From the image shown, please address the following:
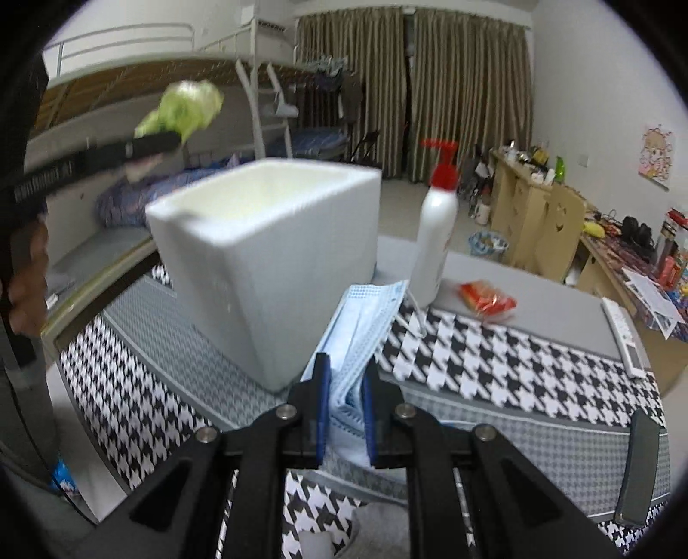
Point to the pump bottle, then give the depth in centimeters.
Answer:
(434,241), 26.8 centimeters

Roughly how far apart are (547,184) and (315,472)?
1821 millimetres

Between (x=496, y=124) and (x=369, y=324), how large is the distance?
3.75 m

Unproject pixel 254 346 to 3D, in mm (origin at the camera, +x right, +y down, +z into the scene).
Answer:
(-64, 39, 179)

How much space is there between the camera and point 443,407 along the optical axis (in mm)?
217

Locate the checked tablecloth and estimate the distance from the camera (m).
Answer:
(537, 379), 0.228 m

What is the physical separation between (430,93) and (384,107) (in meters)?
0.68

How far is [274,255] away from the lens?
15.8 centimetres

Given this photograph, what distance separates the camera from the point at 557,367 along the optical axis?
237 millimetres

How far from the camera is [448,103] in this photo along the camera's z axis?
100.72 inches

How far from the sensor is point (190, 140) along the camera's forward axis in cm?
197.2

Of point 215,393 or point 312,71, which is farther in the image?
point 312,71

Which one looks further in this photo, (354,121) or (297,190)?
(354,121)

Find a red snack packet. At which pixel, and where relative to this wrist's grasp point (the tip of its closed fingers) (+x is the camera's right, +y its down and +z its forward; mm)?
(487, 299), offset (181, -28, 173)

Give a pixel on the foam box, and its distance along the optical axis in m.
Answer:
(267,267), 0.156 m

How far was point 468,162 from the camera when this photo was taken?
8.816 ft

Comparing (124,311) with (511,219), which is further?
(511,219)

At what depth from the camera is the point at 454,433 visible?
6.4cm

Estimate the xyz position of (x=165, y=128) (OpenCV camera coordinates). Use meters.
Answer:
(-0.114, -0.105, 0.114)

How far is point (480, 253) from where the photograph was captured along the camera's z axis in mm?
1480

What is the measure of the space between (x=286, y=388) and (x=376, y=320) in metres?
0.15
